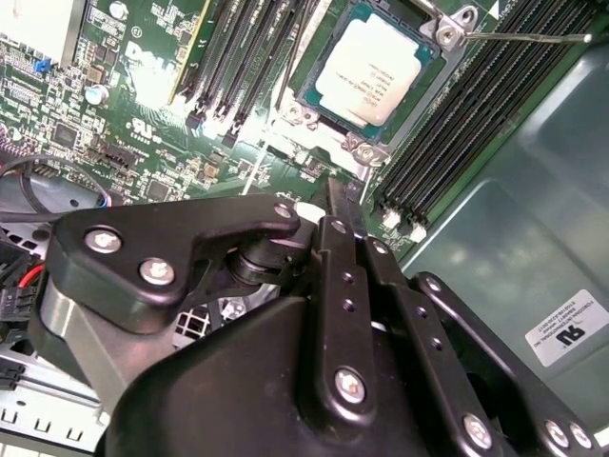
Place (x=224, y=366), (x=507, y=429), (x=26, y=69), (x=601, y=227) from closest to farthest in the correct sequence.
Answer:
1. (x=224, y=366)
2. (x=507, y=429)
3. (x=601, y=227)
4. (x=26, y=69)

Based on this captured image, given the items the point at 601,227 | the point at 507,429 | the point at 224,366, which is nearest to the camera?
the point at 224,366

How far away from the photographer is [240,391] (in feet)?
0.198

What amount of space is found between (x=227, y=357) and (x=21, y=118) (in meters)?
0.221

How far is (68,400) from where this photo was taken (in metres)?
0.213

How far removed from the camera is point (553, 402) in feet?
0.294

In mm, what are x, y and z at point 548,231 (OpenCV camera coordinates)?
(109, 2, 166)

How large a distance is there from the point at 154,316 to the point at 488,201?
19.7 cm

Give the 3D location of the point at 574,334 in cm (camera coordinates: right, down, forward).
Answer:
(9.9, 4.0, 13.6)

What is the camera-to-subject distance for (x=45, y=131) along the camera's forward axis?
0.701 feet

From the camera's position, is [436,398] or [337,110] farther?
[337,110]

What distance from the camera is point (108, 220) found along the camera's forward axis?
3.00 inches

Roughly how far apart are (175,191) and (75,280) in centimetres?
17.5

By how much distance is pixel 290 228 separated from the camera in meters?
0.111

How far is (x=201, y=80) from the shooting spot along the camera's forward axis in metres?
0.195

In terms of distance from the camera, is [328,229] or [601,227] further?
[601,227]

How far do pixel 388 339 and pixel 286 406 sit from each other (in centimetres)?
3.9

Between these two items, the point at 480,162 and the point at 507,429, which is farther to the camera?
the point at 480,162

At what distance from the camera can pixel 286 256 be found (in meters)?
0.113

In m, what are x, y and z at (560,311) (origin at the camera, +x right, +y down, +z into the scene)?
(0.100, 0.033, 0.144)

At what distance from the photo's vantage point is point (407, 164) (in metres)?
0.220

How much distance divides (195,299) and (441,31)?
16.8 cm

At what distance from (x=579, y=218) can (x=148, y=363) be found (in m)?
0.171
